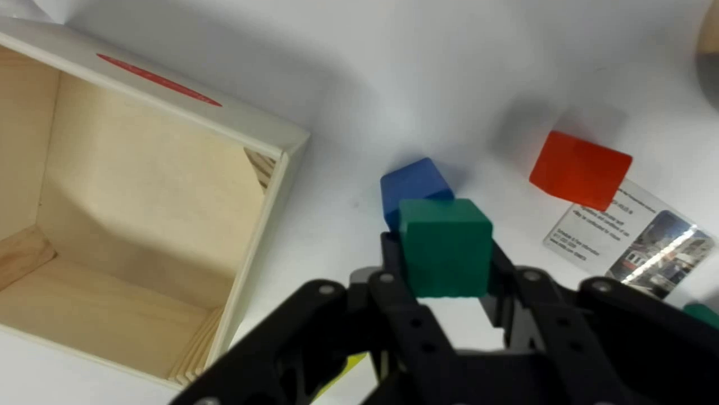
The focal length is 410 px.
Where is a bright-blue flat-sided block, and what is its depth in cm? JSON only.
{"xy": [413, 182], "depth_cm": 19.3}
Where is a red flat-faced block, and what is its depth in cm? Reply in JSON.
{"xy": [581, 169], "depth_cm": 19.1}
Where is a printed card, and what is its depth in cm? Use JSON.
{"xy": [654, 248], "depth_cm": 23.3}
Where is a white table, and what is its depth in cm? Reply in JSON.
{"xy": [337, 241], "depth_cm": 24.0}
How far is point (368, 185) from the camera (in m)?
0.227
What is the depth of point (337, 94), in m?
0.212
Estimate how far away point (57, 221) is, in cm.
24.0
